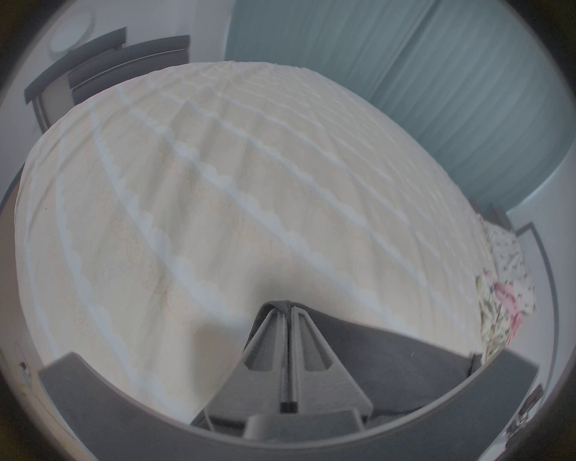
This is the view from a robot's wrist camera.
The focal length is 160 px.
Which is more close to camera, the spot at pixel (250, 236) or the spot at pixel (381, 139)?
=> the spot at pixel (250, 236)
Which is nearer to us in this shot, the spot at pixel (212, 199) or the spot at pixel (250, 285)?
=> the spot at pixel (250, 285)
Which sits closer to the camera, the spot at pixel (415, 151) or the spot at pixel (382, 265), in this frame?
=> the spot at pixel (382, 265)
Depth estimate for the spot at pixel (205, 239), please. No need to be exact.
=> roughly 111 mm
